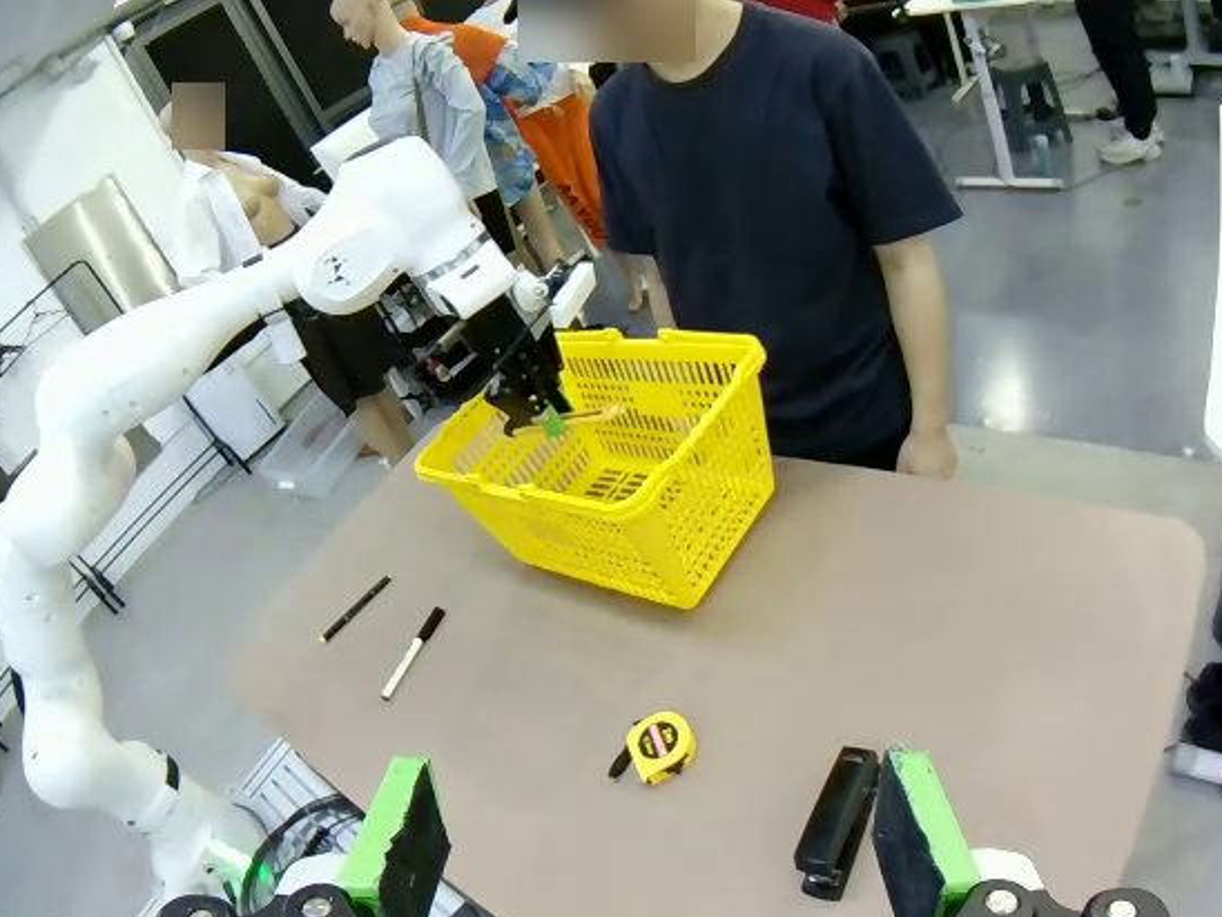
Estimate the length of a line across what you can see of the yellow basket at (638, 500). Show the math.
Real size: about 27.7 cm
Edge pixels: (568, 575), (631, 340)
Size in the image = sqrt((631 - 568)^2 + (575 - 340)^2) = 243 px
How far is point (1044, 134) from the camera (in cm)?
329.9
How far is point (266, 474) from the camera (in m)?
3.618
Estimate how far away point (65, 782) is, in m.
0.740
